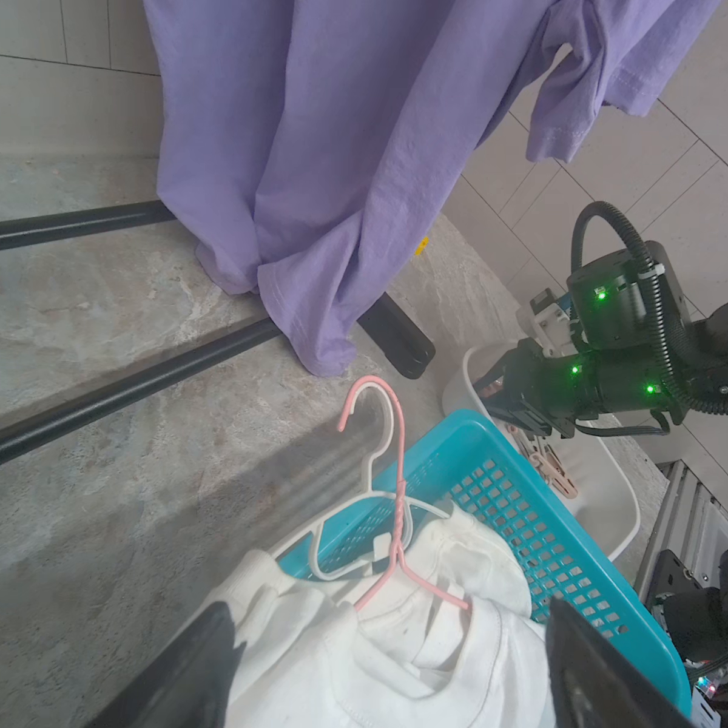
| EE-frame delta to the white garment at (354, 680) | Left by 0.7 in, then down by 4.5 in, then forward by 1.9 in. |
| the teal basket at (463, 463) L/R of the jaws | Right. |
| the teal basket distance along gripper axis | 9.0 in. |
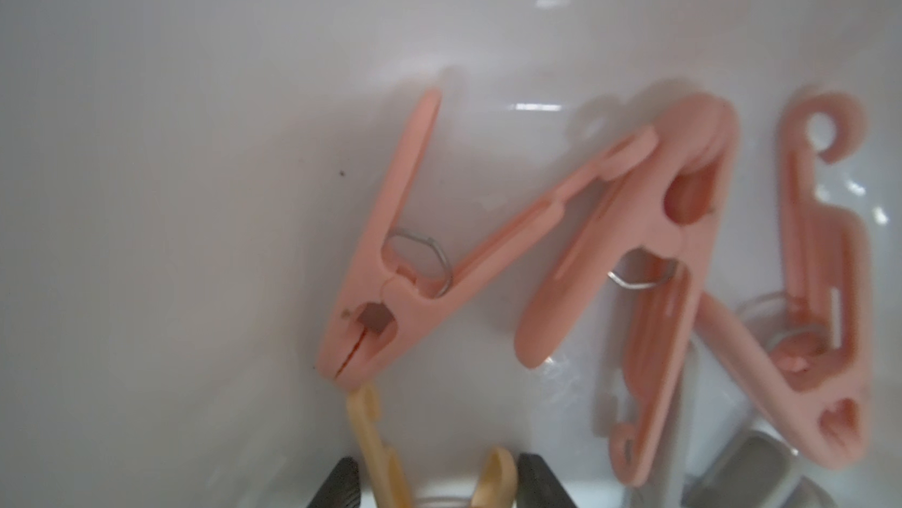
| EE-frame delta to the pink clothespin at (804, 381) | Right by 3.1 in, then up by 1.2 in, then back by 0.1 in. |
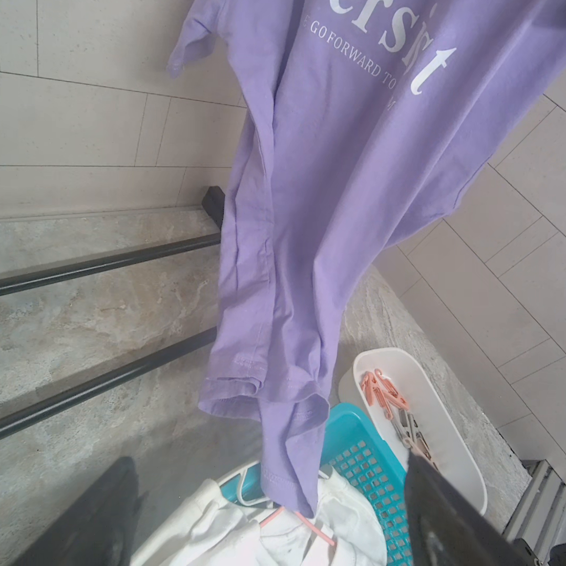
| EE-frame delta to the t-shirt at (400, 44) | Right by 4.2 in, then up by 4.3 in, then forward by 10.8 in. |
